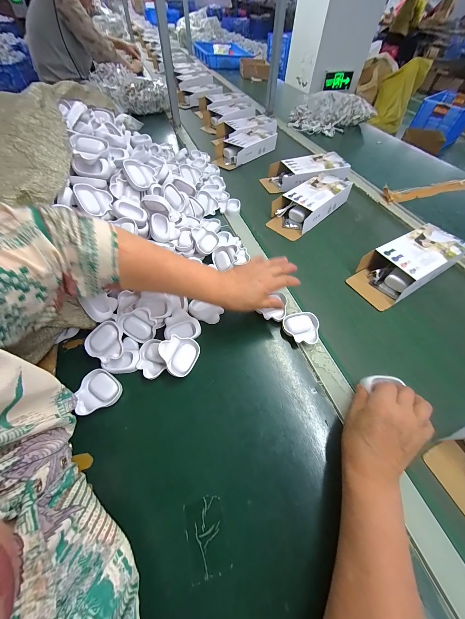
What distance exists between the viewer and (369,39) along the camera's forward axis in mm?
1658

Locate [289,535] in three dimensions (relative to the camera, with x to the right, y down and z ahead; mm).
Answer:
(66, 262, 259)

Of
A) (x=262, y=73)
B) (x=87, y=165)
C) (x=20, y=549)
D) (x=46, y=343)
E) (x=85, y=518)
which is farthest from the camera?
(x=262, y=73)

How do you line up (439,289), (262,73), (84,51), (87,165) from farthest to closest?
(262,73) → (84,51) → (439,289) → (87,165)

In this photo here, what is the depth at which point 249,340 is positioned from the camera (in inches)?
15.71

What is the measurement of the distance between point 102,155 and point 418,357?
0.671m

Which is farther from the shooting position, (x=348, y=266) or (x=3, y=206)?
(x=348, y=266)

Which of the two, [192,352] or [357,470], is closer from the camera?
[357,470]

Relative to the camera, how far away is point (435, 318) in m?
0.424

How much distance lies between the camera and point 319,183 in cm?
58.7

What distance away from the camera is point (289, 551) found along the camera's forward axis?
0.252 meters

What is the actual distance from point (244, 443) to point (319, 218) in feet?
1.749

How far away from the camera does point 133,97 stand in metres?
0.926

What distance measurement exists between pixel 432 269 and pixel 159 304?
1.669 ft

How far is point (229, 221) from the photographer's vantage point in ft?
1.921

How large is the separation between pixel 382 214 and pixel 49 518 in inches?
32.73

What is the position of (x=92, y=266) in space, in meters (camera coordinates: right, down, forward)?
(-0.173, -0.053, 0.275)

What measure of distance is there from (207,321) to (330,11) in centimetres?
254.7

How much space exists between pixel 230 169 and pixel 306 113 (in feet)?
1.576

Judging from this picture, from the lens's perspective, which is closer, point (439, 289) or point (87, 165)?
point (87, 165)

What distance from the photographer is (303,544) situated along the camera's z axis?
0.254 m

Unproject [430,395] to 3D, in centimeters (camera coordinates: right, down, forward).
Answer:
(30.7, 13.3, 34.6)

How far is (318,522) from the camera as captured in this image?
10.33 inches
